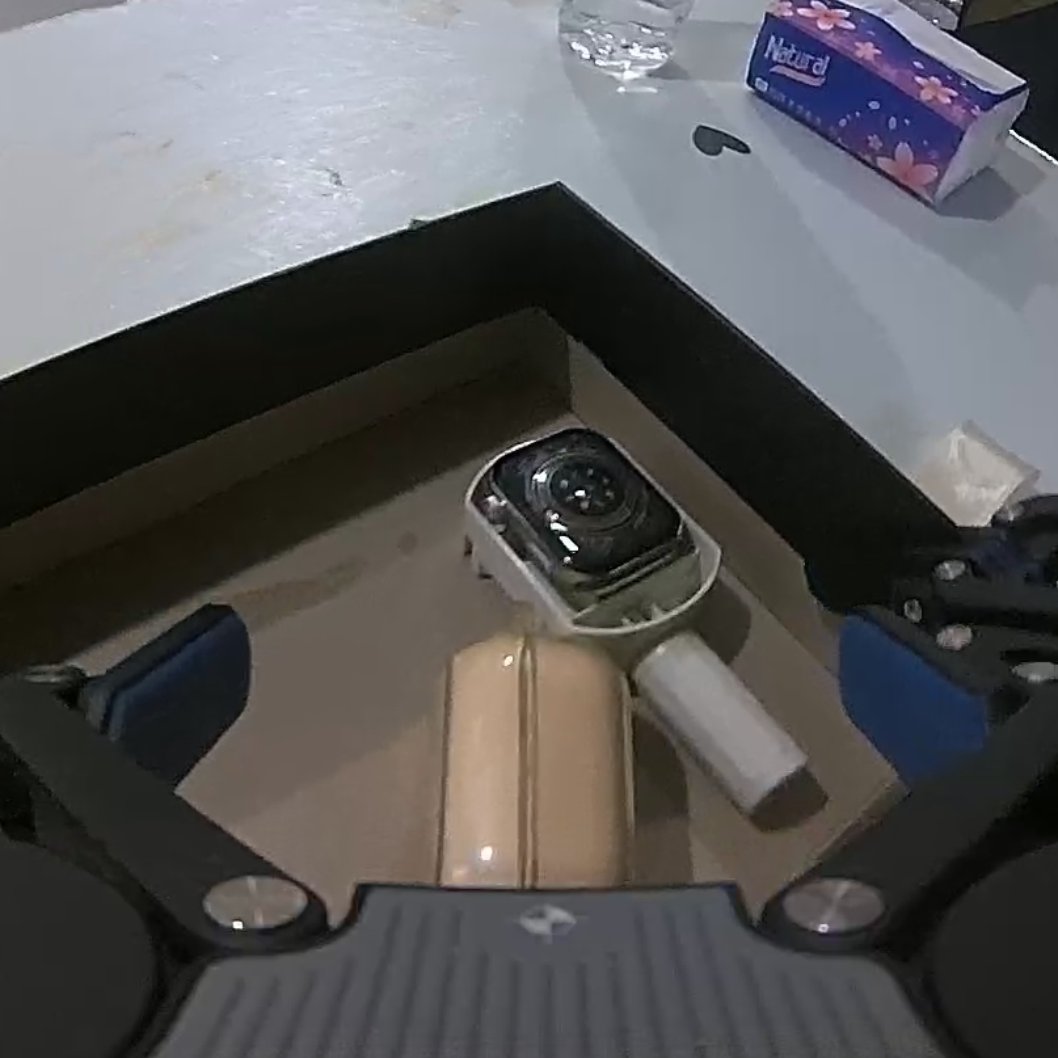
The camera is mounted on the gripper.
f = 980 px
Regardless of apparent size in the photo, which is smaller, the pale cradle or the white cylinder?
The white cylinder.
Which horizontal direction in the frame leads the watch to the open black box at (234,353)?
Left.
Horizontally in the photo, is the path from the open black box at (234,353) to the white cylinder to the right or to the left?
Right.
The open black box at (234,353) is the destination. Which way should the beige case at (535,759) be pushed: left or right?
Left.
